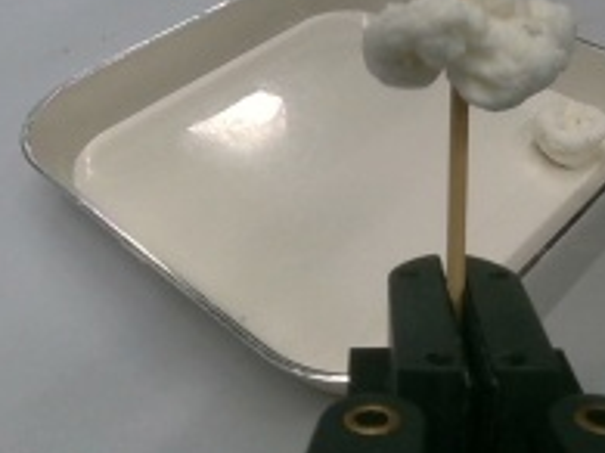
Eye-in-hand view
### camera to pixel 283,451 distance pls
about 14.6 centimeters

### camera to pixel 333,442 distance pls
about 6.6 centimeters

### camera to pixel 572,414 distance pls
about 6.7 centimeters

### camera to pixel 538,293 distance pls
about 16.8 centimeters

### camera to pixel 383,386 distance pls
about 8.3 centimeters

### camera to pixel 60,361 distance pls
about 16.9 centimeters

